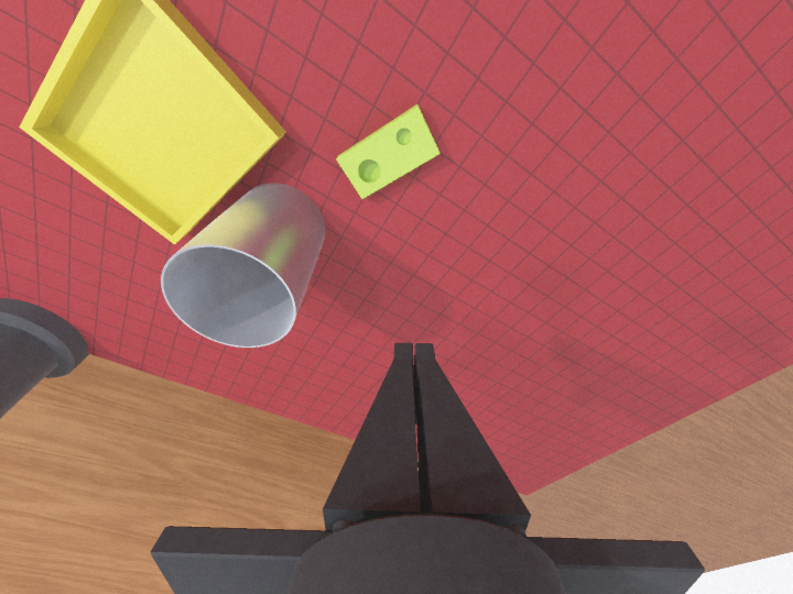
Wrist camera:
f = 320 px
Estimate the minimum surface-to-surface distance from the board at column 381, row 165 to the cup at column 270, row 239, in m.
0.034
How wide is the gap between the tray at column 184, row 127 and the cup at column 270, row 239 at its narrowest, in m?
0.009
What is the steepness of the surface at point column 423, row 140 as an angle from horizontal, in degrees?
0
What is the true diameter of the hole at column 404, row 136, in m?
0.010
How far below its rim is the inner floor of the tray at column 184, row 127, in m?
0.013
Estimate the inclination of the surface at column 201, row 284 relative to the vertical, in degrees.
1
